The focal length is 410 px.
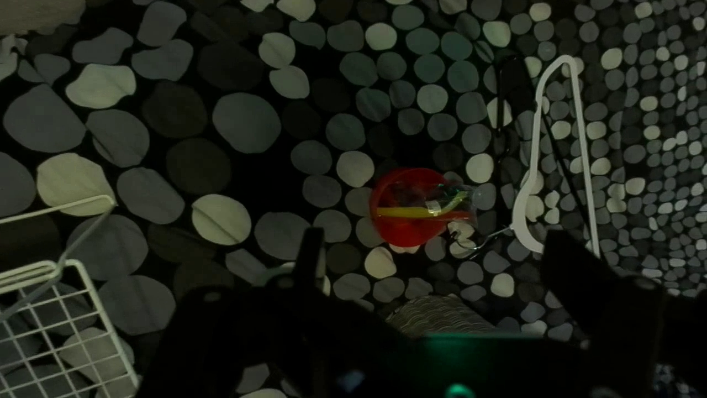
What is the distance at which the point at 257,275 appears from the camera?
59.6 cm

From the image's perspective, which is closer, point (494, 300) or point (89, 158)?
point (89, 158)

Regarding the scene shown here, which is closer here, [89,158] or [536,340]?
[536,340]

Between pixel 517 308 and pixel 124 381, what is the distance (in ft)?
2.056

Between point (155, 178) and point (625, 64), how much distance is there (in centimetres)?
68.0

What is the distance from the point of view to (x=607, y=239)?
0.659 meters

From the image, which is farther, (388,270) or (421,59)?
(388,270)

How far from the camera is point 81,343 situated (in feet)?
1.857

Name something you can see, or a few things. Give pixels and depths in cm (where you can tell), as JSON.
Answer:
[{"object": "yellow strip", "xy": [453, 202], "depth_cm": 55.7}, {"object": "white hanger", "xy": [584, 144]}, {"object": "red bowl", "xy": [406, 235], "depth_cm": 59.8}]

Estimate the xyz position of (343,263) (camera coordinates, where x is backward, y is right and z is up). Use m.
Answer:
(-0.607, -0.018, -0.095)

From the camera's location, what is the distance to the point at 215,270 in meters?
0.585

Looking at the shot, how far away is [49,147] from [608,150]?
0.784 m

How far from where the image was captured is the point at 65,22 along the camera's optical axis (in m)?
0.628

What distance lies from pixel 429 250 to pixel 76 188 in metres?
0.498

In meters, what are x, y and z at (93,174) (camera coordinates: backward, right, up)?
(-0.525, -0.339, 0.033)

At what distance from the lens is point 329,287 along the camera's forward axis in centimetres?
61.3

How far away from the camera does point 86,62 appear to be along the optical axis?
1.801 ft

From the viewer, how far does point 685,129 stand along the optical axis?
0.627 m
